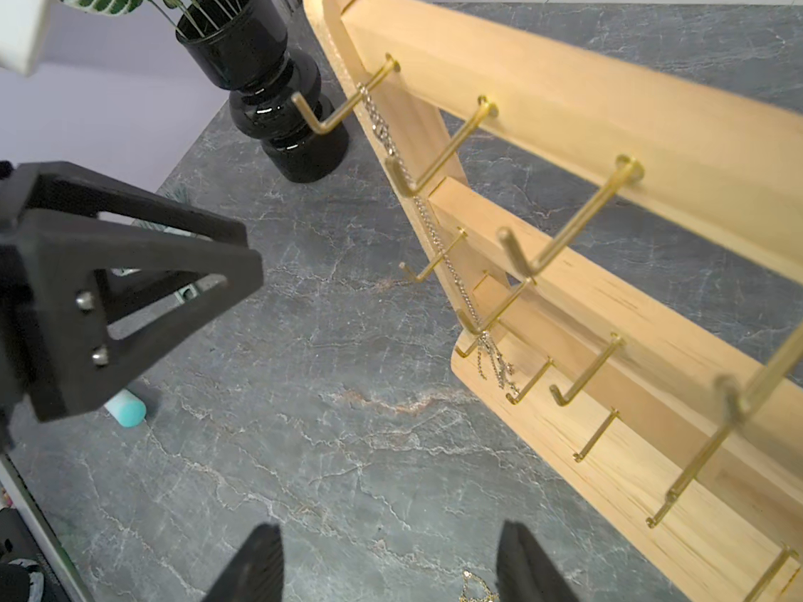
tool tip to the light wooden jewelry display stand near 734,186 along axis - 2.1 centimetres
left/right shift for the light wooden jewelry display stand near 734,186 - right 6.1 centimetres
